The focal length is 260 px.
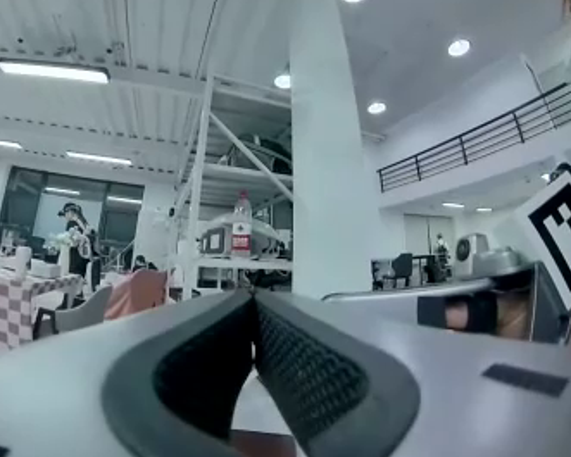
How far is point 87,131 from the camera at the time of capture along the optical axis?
3.370 meters

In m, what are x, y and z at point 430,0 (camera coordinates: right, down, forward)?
(2.825, -3.848, 3.312)

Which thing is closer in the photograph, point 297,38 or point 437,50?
point 297,38

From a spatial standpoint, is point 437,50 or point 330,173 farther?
point 437,50

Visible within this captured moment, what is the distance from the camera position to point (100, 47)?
1.702 meters

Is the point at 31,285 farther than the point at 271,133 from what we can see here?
No

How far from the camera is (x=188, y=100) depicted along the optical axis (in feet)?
9.208

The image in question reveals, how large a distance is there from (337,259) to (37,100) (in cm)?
423.8

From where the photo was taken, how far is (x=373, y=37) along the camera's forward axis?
426.9 centimetres

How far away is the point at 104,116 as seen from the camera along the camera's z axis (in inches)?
116.62

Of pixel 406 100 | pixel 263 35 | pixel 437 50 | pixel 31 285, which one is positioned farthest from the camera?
pixel 406 100

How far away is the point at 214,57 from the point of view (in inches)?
82.21

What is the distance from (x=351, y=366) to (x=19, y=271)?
1.814 m

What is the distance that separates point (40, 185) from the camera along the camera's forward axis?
3574 mm

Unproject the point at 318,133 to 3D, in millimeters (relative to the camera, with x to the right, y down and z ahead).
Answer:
(152, -409, 1090)

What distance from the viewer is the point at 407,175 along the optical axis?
739.2 cm

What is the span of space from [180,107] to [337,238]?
2936 millimetres

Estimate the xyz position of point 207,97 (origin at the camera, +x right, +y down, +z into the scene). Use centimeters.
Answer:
(-35.8, -60.8, 107.1)

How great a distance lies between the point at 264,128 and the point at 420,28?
4956 mm

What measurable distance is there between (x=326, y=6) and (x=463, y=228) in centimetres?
916.1

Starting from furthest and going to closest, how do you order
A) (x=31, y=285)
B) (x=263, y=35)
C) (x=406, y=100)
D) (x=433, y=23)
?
1. (x=406, y=100)
2. (x=433, y=23)
3. (x=263, y=35)
4. (x=31, y=285)

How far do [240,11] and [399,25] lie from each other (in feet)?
13.573

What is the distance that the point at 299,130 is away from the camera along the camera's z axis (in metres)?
1.186
